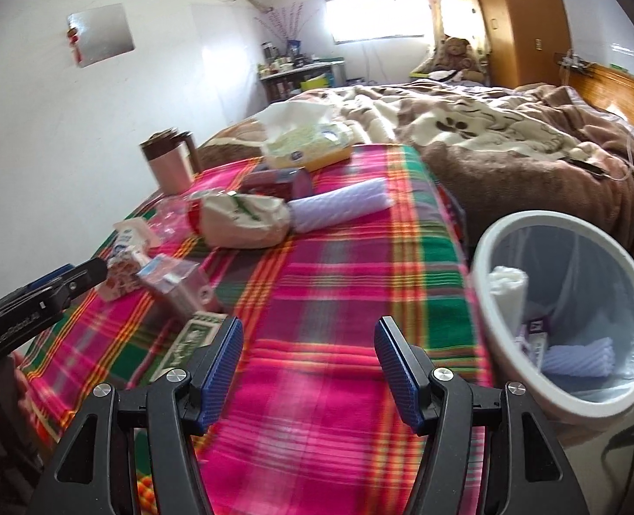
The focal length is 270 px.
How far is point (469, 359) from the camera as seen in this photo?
0.482 feet

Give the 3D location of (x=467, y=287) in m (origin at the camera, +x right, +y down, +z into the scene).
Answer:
(0.122, 0.024, 0.192)

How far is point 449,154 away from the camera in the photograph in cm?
52.1

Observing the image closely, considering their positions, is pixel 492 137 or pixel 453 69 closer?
pixel 492 137

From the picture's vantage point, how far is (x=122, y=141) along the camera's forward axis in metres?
1.044

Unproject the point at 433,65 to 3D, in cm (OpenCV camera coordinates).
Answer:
(106.6, -170.6, 178.1)

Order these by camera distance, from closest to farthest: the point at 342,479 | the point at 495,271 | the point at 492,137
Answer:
the point at 342,479
the point at 495,271
the point at 492,137

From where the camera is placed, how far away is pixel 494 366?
0.473 feet

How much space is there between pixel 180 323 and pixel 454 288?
238mm

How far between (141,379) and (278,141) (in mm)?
375

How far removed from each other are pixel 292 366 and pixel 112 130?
148.9 cm

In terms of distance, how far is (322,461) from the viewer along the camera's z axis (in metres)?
0.118

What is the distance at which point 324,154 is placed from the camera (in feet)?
1.278

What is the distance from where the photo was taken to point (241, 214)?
25.9 cm

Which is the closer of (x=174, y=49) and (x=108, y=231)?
(x=108, y=231)

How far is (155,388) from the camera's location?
0.211 ft

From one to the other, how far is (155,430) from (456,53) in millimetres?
2739
